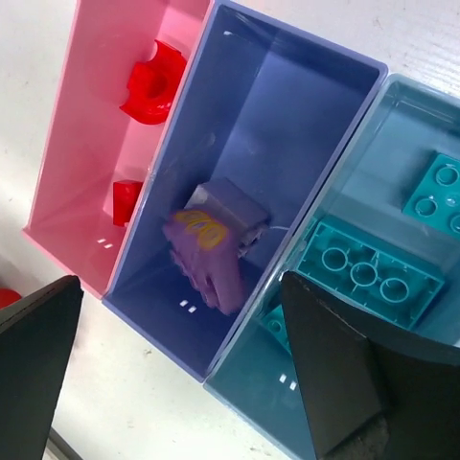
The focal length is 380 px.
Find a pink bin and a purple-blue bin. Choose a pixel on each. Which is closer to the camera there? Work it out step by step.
Pink bin: at (99, 148), depth ≈ 25.7 cm
Purple-blue bin: at (275, 98), depth ≈ 21.5 cm
Compare the depths: 21.5 < 25.7
Closer to the camera: purple-blue bin
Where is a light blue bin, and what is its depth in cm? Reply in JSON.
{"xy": [414, 124], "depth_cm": 18.5}
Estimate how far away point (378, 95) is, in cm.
13.1
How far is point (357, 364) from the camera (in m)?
0.079
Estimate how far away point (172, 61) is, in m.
0.230
